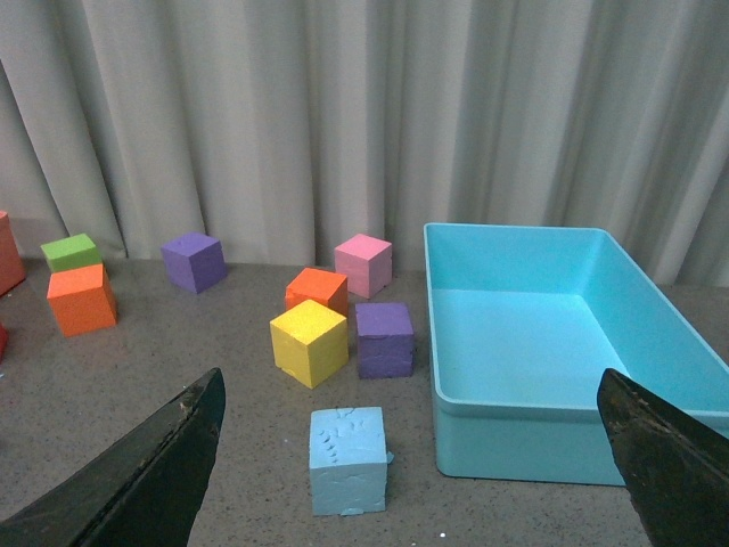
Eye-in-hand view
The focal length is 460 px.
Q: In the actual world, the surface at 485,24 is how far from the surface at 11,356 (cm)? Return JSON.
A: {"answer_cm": 70.9}
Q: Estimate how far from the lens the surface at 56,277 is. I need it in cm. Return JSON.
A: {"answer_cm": 57.0}
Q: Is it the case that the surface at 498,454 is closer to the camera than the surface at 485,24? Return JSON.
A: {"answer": true}
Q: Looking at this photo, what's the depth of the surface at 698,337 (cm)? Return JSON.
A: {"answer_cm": 39.3}
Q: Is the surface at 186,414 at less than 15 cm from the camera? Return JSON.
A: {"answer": true}
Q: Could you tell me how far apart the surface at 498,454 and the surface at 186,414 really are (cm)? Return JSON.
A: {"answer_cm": 33.5}
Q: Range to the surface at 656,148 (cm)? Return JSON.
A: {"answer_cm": 60.9}
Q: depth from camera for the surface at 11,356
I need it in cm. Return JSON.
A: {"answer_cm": 53.5}
